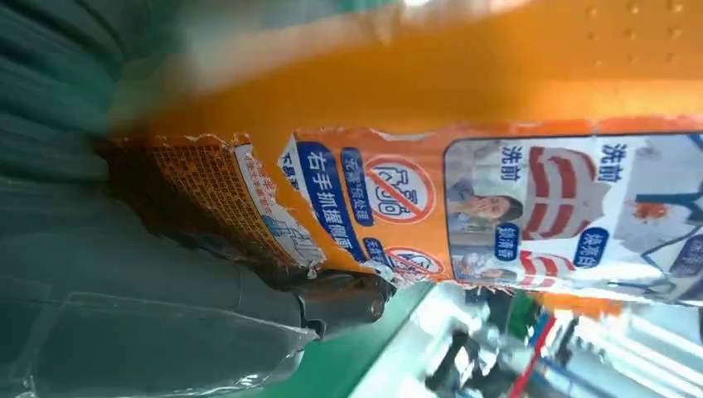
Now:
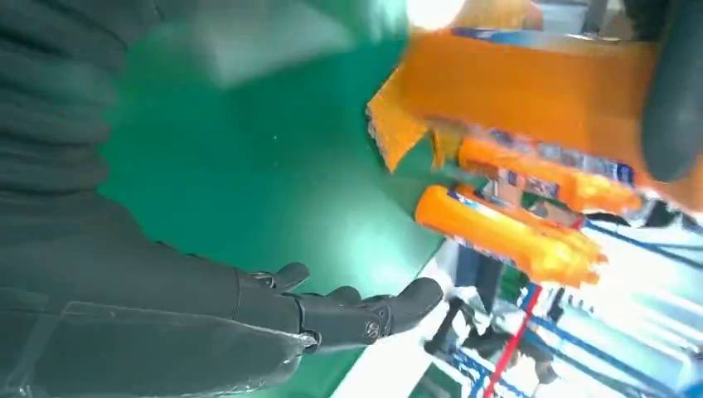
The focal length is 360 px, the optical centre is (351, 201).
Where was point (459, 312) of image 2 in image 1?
[462, 348]
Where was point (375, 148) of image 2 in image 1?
hidden
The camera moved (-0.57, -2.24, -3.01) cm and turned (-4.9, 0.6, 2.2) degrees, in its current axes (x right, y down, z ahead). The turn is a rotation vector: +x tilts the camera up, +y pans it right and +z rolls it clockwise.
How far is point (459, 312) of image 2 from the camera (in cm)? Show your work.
Same point in image 1: (462, 348)
Lens distortion: small
Corrected for the turn = (462, 348) rotated by (4.9, -0.6, -2.2) degrees = (459, 309)
Shift in y = 309 − 312 = -3 px, too small to triangulate
Estimated depth ≈ 107.0 cm
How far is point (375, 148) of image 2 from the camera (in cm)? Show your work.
Same point in image 1: hidden, so can't triangulate
Estimated depth ≈ 47.1 cm
